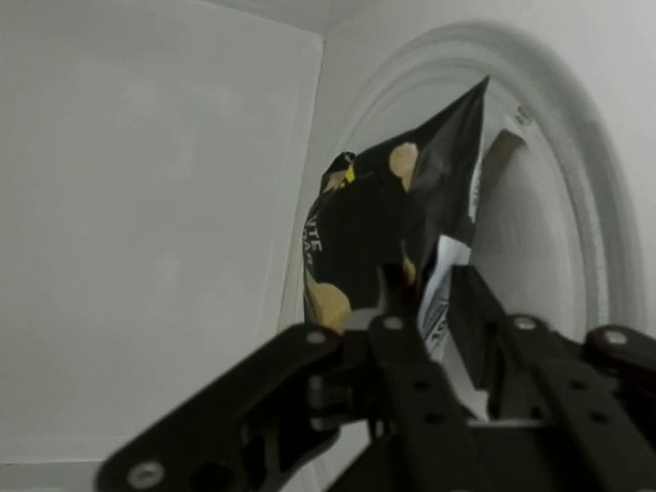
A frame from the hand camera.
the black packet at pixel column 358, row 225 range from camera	204 millimeters.
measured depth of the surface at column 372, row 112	330 millimeters.
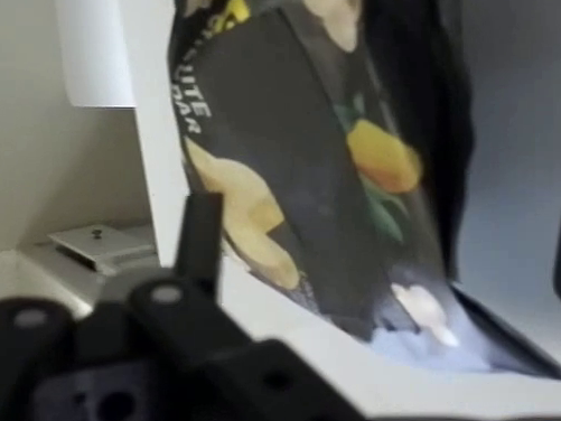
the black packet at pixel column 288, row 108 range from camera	214 millimeters.
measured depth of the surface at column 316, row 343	320 millimeters.
